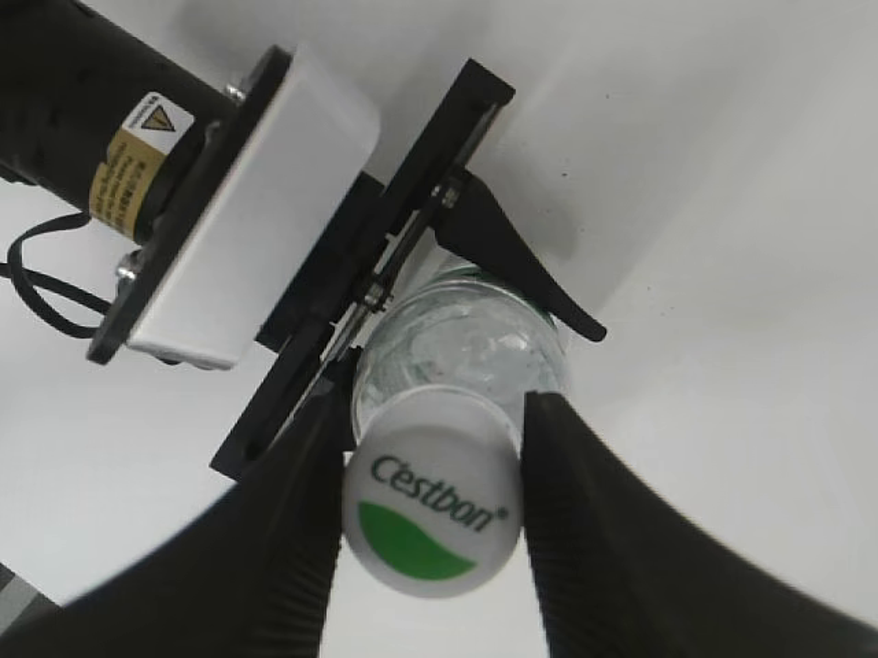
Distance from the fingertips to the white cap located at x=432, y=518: 2.3 cm.
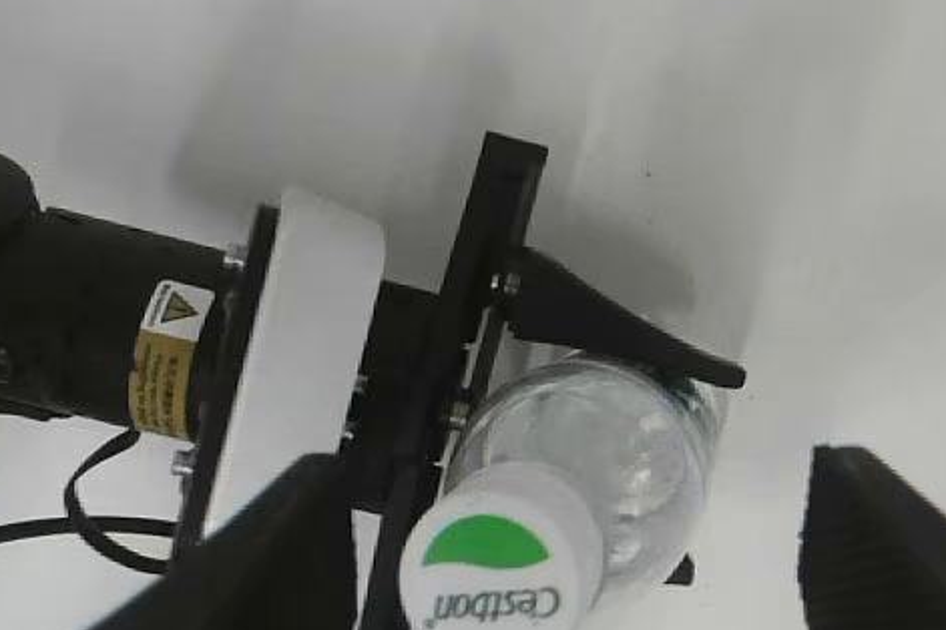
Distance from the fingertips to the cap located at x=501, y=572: 3.3 cm.
